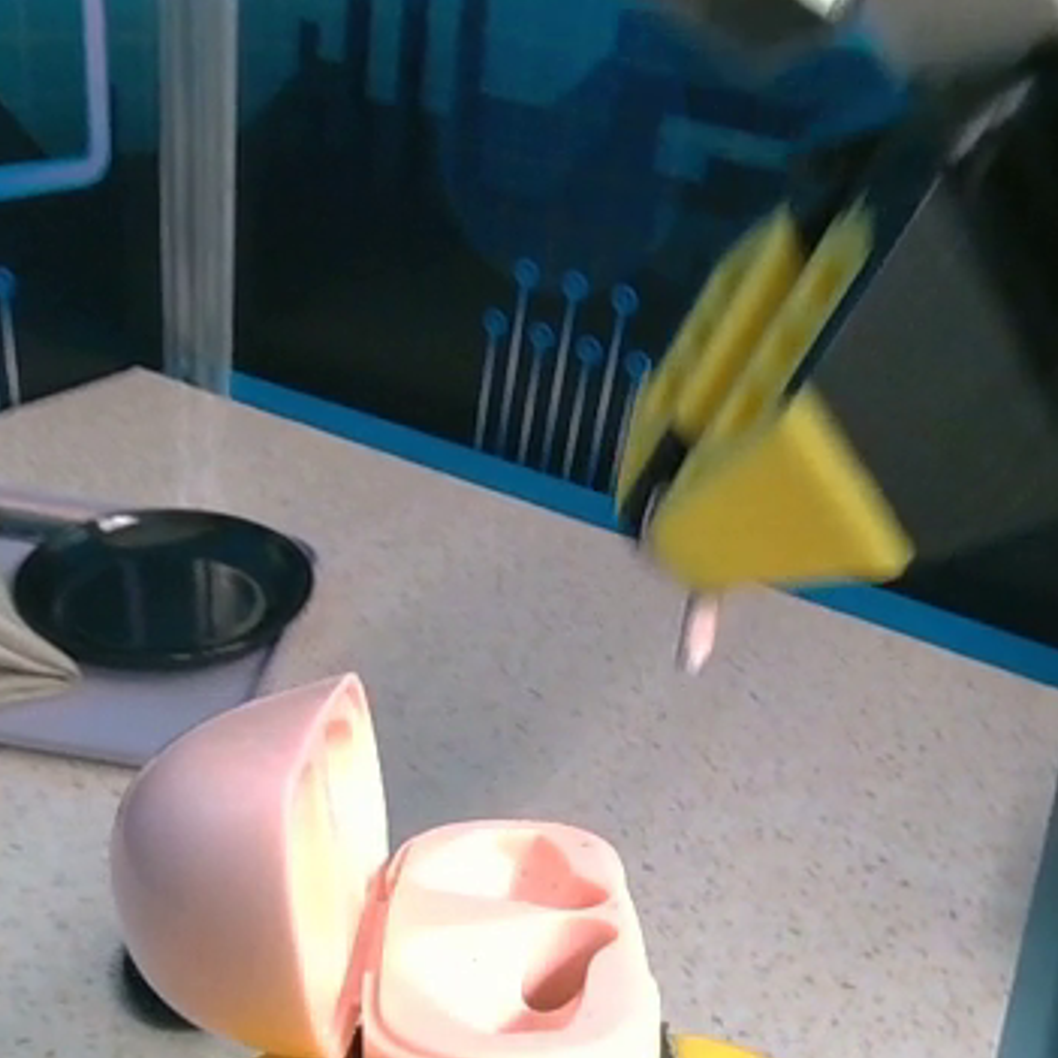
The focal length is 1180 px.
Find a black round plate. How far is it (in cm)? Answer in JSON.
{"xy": [173, 586], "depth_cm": 61.3}
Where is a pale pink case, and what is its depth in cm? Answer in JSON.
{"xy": [486, 969], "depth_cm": 8.0}
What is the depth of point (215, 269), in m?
0.896
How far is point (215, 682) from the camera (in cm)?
56.4
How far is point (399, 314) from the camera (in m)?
0.859
